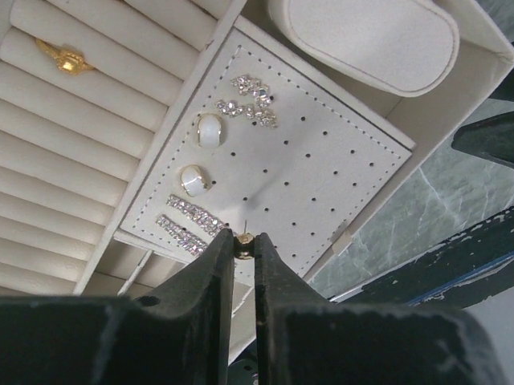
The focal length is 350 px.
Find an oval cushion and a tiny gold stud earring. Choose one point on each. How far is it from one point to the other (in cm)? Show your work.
Oval cushion: pixel (367, 36), depth ≈ 12.1 cm
Tiny gold stud earring: pixel (244, 245), depth ≈ 13.5 cm
Difference across the image ≈ 8.7 cm
Depth difference = 13.5 - 12.1 = 1.4 cm
Straight-line distance = √(difference across the image² + depth difference²) = √(8.7² + 1.4²) = 8.8 cm
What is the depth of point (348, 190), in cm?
16.4
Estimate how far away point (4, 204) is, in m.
0.151
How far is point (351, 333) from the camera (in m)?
0.032
